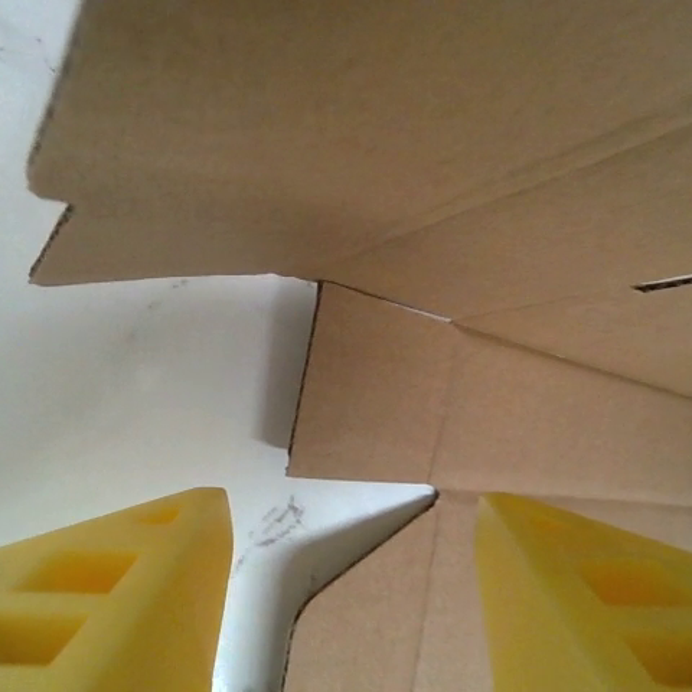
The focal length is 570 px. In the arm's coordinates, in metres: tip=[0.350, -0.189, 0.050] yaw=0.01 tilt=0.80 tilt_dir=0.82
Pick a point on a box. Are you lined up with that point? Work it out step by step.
Box: pixel (542, 345)
Going straight down, the gripper lands at: (253, 478)
Error right in the image ~ 0.085 m
Error up in the image ~ 0.032 m
Image right, in the arm's axes = (cos(yaw), sin(yaw)) = (cos(0.01), sin(0.01)) = (1.000, 0.010)
Image up, in the arm's axes = (-sin(yaw), cos(yaw)) = (-0.010, 1.000)
Move = error right * image right + error up * image up = 0.085 * (1.000, 0.010) + 0.032 * (-0.010, 1.000) = (0.085, 0.033) m
Target = tip + move = (0.350, -0.189) + (0.085, 0.033) = (0.435, -0.156) m
Distance to move = sqrt(0.085**2 + 0.033**2) = 0.091 m
Lined up (within 0.02 m)? 0.091 >= 0.02, so no
